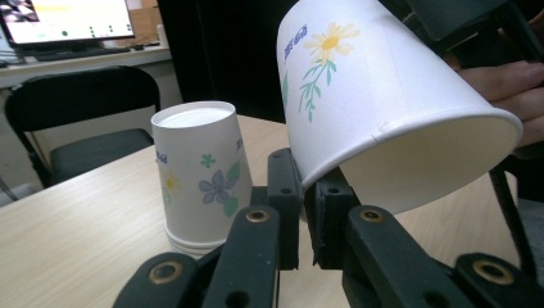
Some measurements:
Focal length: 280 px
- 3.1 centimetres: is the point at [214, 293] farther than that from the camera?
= Yes
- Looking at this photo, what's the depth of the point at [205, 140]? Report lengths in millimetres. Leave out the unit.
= 164
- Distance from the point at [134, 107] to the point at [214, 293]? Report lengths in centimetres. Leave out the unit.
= 110.3
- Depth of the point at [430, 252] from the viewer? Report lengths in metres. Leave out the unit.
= 0.294
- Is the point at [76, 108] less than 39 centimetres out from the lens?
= No
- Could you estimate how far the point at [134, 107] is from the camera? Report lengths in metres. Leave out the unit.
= 1.014
